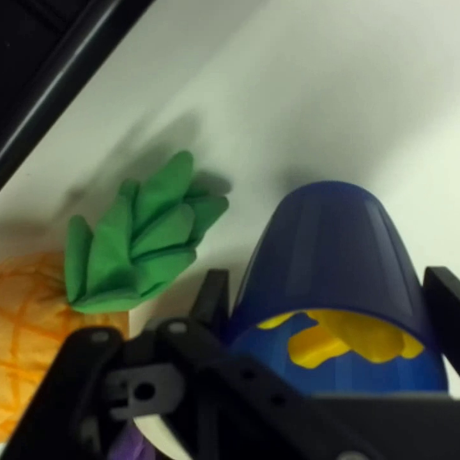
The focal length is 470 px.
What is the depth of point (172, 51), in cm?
18.1
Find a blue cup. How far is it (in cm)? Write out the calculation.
Position in the image: (331, 255)
Endpoints: (240, 288), (420, 288)
Apparent size = 420 − 240 = 180 px
Actual size ≈ 5.7 cm
Distance from the camera = focal length × actual size / apparent size = 470 × 5.7 / 180 = 14.9 cm
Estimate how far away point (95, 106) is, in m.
0.197
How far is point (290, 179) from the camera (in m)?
0.213
